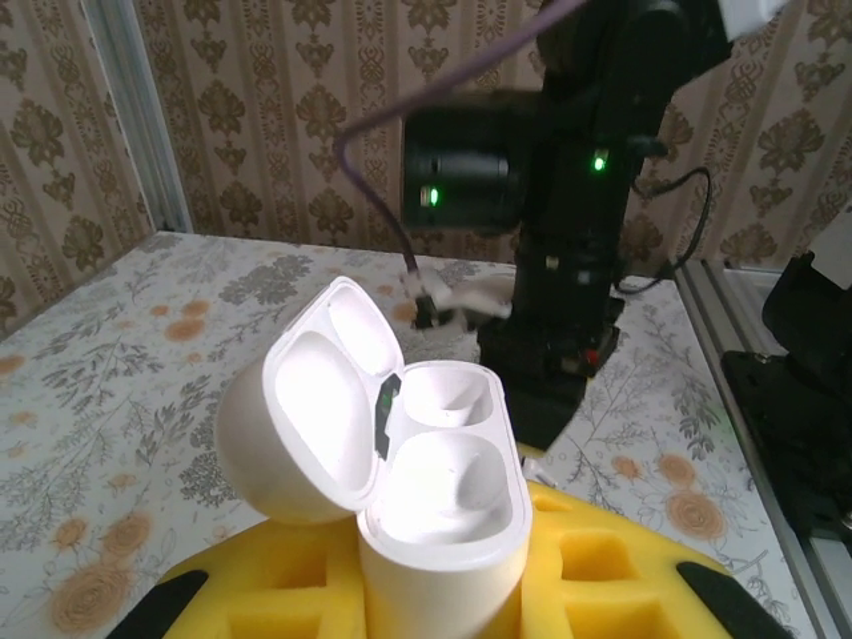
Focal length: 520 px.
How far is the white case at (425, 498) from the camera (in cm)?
6.0
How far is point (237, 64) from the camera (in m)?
0.65
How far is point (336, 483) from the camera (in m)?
0.06
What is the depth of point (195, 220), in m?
0.80
